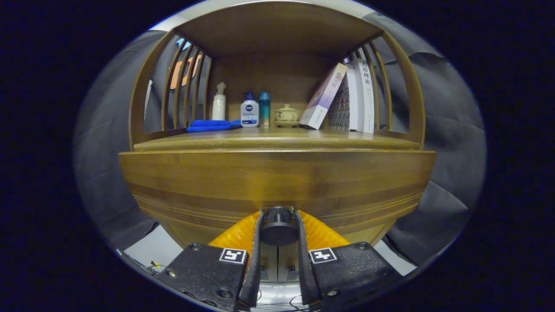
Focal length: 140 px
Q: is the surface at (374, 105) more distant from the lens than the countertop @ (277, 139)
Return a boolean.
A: true
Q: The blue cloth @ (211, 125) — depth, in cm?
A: Looks like 33.3cm.
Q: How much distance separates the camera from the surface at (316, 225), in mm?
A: I'd estimate 106mm.
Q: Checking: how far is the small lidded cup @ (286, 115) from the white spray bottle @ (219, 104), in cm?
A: Estimated: 23.4cm.
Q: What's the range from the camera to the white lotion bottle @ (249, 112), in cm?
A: That's 42.3cm.
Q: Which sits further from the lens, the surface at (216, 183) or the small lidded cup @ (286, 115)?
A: The farther one is the small lidded cup @ (286, 115).
